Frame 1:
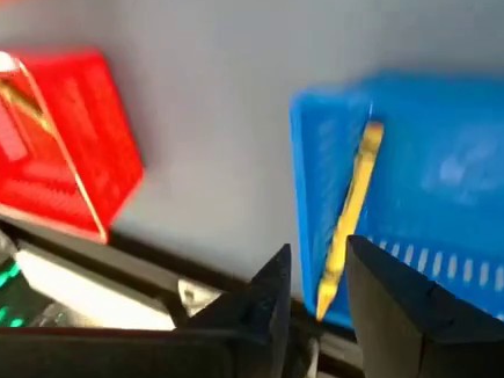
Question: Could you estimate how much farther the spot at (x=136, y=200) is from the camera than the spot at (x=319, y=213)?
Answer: about 15.0 centimeters

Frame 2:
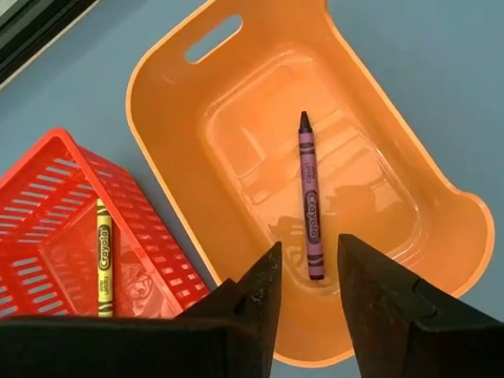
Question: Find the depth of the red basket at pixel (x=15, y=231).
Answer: about 21.9 centimeters

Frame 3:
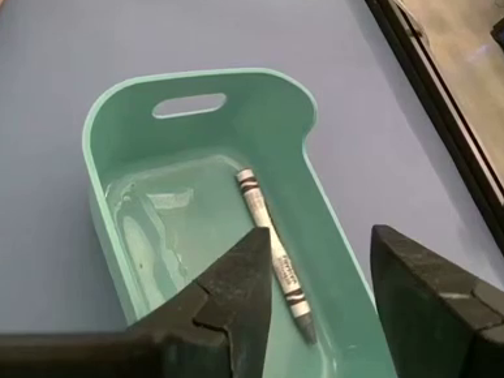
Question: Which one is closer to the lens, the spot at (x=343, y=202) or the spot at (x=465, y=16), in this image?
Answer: the spot at (x=343, y=202)

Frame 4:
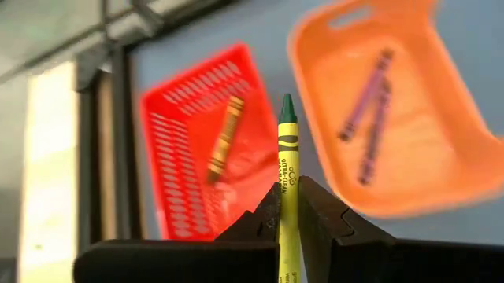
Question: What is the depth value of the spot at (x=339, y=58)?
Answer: about 24.0 centimeters

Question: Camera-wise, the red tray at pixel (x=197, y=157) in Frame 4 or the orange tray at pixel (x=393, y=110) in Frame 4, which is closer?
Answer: the orange tray

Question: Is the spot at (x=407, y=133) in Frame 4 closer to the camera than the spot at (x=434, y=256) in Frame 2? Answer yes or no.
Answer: no

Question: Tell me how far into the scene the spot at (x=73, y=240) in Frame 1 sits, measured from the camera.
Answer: about 38.8 centimeters

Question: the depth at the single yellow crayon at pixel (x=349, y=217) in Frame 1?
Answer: about 17.0 centimeters

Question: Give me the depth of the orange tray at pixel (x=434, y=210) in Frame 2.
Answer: about 16.2 centimeters

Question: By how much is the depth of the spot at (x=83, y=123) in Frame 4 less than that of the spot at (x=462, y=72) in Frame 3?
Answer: 171.6 centimeters

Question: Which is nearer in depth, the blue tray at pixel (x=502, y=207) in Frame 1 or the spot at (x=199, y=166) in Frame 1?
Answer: the blue tray at pixel (x=502, y=207) in Frame 1

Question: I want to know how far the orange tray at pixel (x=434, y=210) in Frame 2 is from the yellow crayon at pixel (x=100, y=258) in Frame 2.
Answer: about 20.1 centimeters

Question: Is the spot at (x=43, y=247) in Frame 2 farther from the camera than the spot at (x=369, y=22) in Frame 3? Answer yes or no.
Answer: no

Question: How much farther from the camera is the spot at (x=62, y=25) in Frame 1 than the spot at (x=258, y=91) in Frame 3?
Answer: 3.7 centimeters

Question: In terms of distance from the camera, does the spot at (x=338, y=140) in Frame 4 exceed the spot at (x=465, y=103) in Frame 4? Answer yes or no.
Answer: yes

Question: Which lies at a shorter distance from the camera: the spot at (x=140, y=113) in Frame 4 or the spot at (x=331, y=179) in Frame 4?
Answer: the spot at (x=331, y=179) in Frame 4

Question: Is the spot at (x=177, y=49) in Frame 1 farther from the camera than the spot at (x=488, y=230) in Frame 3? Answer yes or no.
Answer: no

